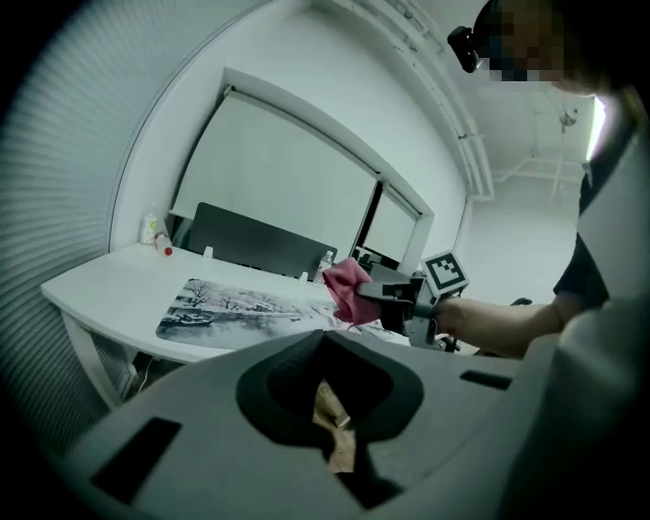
Input: Point to any cloth, then give the depth in centimetres.
Output: (347, 287), 28.6cm
